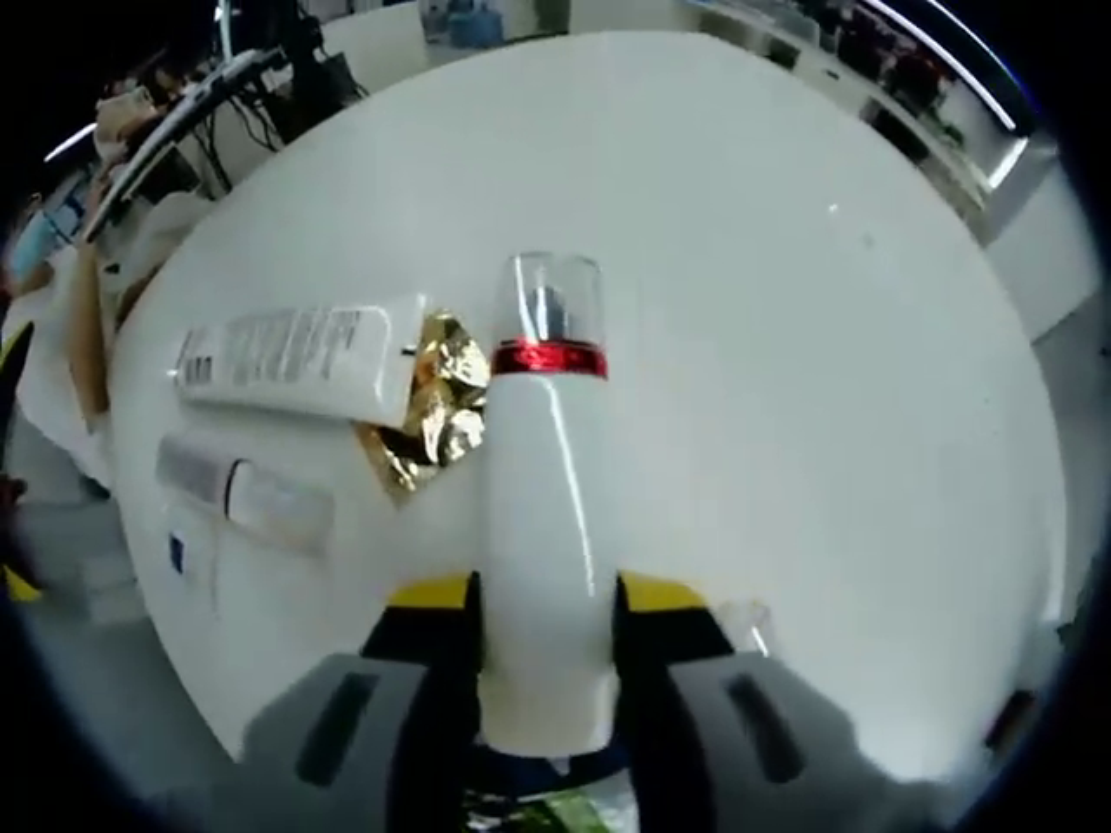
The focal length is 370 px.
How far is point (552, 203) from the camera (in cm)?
17.5
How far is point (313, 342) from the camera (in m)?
0.126
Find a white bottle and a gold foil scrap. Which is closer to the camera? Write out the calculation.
White bottle: at (549, 571), depth ≈ 9.0 cm
Gold foil scrap: at (441, 429), depth ≈ 13.8 cm
Depths: 9.0 < 13.8
Answer: white bottle
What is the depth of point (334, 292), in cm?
16.1
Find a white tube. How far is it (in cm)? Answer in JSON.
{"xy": [337, 363], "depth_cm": 12.6}
